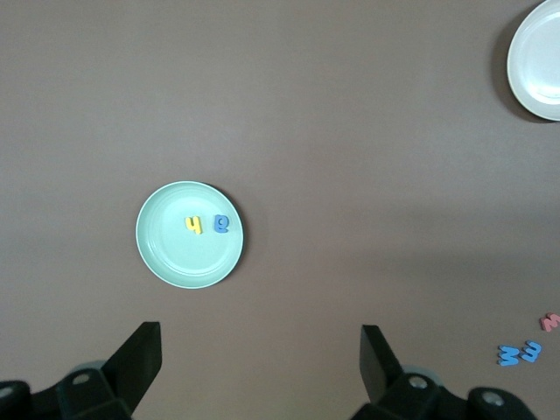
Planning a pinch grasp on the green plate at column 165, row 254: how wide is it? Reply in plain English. Probably around 19.8 cm.
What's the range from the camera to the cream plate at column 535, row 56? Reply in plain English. The camera is 56.1 cm from the cream plate at column 535, row 56.
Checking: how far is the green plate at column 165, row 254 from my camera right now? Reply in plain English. That's 64.4 cm.
